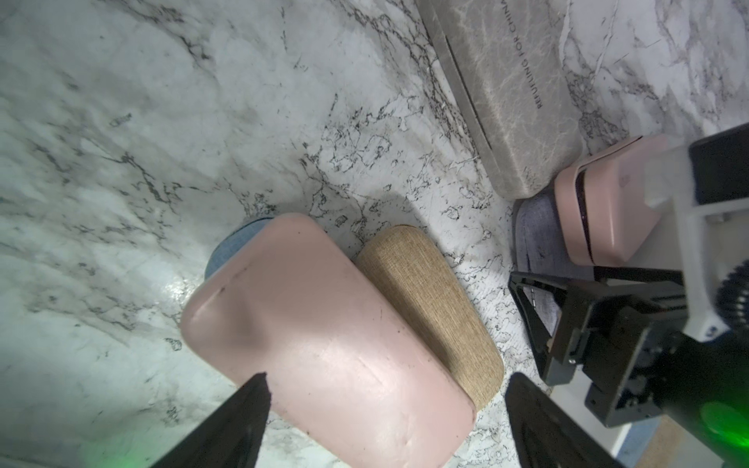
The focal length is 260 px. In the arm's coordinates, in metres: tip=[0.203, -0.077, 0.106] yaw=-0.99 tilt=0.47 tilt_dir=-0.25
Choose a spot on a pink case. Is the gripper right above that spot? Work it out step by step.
Pink case: at (608, 203)
Spot straight below the gripper: (359, 341)
Gap right in the picture ≈ 0.161 m
Gap up in the picture ≈ 0.058 m
Picture right, in the arm's axes = (cos(yaw), sin(yaw)) = (cos(-0.99), sin(-0.99)) = (0.549, -0.836)
Picture up, in the arm's axes = (-sin(yaw), cos(yaw)) = (0.836, 0.549)
Move = gap right · picture right + gap up · picture up = 0.161 · (0.549, -0.836) + 0.058 · (0.836, 0.549) = (0.137, -0.103) m
New position = tip + move = (0.203, -0.077) + (0.137, -0.103) = (0.340, -0.180) m
Length of the move = √(0.137² + (-0.103)²) = 0.171 m
Lined up (within 0.02 m)? 0.171 ≥ 0.02, so no
